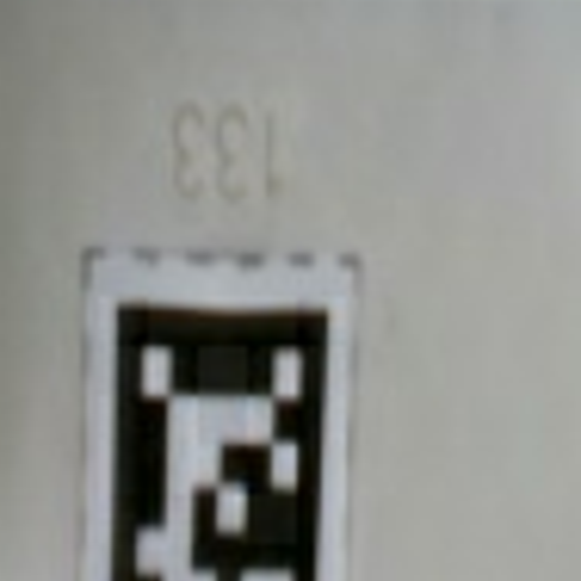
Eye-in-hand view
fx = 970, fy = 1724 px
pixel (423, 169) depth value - 94mm
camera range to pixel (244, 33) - 88mm
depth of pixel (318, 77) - 90mm
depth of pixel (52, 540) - 93mm
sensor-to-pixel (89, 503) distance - 93mm
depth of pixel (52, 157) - 87mm
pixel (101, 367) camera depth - 91mm
